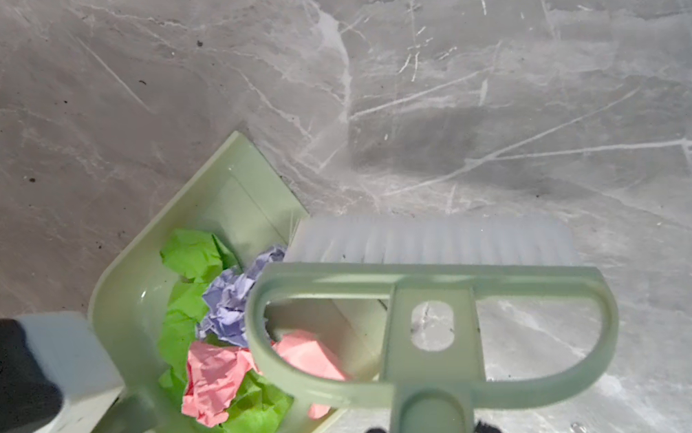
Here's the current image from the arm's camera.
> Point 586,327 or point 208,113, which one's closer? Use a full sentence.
Of point 208,113 and point 586,327, the camera is closer to point 586,327.
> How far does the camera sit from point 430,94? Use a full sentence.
The estimated depth of point 430,94 from the camera is 20.9 centimeters.
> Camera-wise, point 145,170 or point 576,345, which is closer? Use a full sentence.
In the depth comparison of point 145,170 and point 576,345, the closer one is point 576,345.
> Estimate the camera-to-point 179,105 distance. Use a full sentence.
From the lens, point 179,105 is about 26.4 centimeters away.
